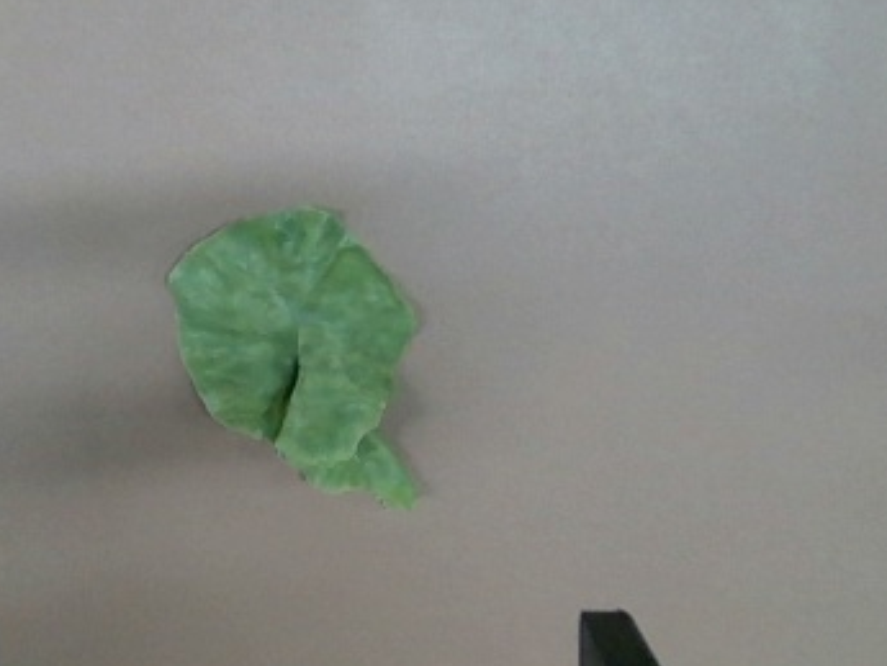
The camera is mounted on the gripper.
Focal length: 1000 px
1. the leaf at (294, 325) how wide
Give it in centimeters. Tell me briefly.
Around 9.7 cm, I'd say.
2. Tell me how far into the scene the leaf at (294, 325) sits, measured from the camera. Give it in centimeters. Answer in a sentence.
The depth is 44.7 cm.
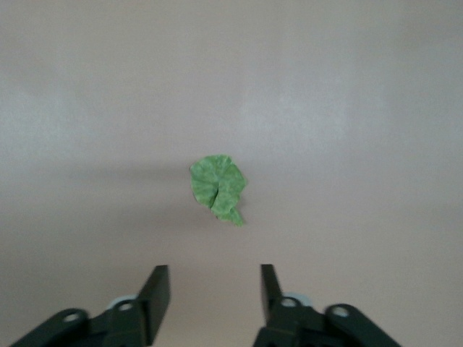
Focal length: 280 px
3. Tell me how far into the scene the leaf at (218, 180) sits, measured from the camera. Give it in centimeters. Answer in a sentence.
The depth is 54.1 cm.
